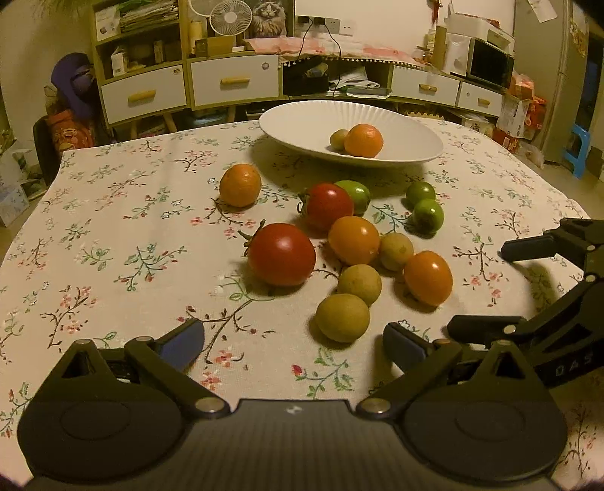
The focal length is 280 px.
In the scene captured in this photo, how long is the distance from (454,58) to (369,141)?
4.857 feet

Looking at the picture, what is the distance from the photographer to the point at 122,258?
0.188 m

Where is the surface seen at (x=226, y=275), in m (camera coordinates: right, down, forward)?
(-0.044, 0.011, 0.181)

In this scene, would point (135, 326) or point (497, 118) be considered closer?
point (135, 326)

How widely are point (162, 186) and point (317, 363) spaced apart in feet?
0.747

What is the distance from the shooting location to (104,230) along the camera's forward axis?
0.689ft

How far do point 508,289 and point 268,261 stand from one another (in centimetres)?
17.9

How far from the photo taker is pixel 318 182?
0.267 m

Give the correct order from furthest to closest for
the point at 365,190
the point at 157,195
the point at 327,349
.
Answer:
the point at 157,195 > the point at 365,190 > the point at 327,349

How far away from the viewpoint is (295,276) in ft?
0.532

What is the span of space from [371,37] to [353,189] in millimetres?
1512

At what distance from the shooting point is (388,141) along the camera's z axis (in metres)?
0.319

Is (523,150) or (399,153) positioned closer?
(399,153)

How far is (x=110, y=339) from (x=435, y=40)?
68.16 inches

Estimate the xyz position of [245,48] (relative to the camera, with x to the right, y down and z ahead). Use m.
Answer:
(-0.209, -0.909, 0.959)

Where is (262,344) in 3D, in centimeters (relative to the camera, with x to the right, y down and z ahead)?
(-1.7, 4.7, 14.7)

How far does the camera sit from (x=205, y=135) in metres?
0.352

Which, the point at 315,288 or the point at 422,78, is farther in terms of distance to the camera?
the point at 422,78

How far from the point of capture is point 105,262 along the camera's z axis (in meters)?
0.185

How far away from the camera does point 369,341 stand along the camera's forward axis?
148 millimetres

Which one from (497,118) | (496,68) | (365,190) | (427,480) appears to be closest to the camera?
(427,480)

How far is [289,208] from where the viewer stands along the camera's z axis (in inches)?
9.20

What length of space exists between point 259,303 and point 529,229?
0.283 m
